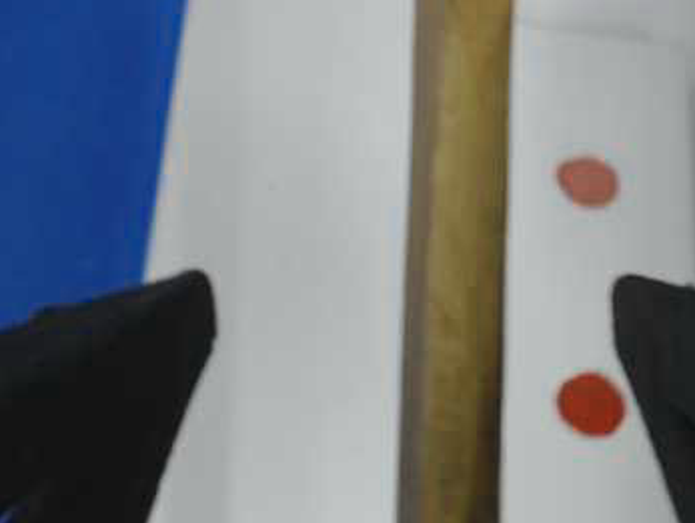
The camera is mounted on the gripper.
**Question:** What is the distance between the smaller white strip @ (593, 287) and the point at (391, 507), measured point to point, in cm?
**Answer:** 7.2

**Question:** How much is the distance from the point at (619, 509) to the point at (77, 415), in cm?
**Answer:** 20.3

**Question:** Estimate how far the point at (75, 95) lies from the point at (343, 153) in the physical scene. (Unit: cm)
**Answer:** 7.3

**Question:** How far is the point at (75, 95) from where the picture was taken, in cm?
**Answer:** 35.3

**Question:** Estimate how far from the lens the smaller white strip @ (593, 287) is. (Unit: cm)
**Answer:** 31.4

